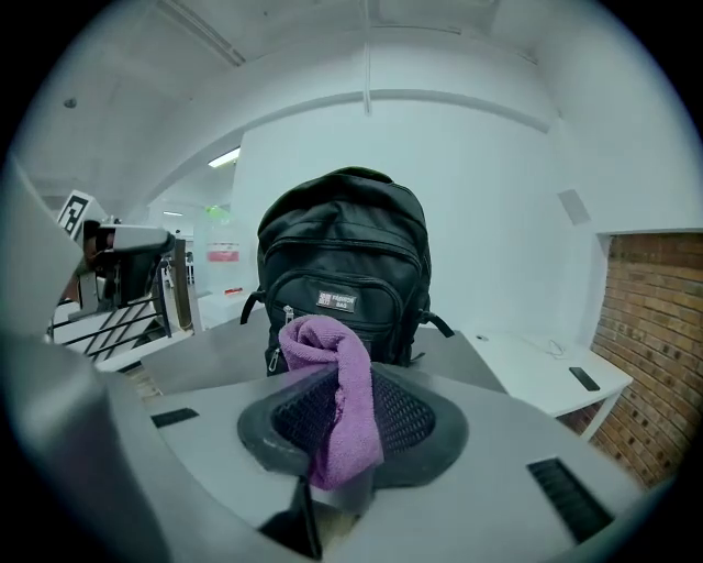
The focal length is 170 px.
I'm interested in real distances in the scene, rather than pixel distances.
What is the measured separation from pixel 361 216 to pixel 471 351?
0.720 meters

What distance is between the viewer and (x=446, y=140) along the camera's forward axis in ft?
2.165

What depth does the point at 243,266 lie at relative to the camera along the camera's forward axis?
87.2 cm

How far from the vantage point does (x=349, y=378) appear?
0.297ft

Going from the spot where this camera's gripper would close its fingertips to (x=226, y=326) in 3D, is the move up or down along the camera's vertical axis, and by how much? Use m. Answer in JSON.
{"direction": "down", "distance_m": 0.164}

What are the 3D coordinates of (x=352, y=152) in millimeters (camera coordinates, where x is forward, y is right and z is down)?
(785, -16, -732)

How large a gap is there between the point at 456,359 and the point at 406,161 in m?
0.962

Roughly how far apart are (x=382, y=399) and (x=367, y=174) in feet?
0.974

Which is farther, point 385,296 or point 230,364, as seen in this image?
point 230,364

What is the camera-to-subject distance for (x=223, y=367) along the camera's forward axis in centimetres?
41.4

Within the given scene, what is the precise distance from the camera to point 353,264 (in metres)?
0.244

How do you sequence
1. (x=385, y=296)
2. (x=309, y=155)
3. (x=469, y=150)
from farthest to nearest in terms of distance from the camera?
(x=309, y=155), (x=469, y=150), (x=385, y=296)

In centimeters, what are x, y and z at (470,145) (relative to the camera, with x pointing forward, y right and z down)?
(63.2, 63.0, -74.7)

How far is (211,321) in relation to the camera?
758 mm

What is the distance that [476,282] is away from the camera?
74.2cm

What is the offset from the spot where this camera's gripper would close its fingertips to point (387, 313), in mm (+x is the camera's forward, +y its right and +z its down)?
(115, 51, -10)

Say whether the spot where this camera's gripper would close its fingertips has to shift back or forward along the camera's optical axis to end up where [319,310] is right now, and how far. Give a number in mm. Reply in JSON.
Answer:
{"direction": "forward", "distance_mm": 131}

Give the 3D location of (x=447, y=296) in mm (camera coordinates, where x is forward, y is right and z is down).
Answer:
(788, 479, 70)

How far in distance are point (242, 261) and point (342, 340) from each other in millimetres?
1010

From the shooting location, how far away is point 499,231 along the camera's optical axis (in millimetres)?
676

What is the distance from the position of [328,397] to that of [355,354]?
3.1cm

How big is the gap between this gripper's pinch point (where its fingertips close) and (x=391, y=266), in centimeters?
15.4

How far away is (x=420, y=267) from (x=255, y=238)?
1132 millimetres

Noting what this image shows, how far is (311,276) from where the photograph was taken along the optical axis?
0.247 m

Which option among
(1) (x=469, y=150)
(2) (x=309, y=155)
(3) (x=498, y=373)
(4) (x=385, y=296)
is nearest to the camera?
(4) (x=385, y=296)

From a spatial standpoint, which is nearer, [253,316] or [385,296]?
[385,296]
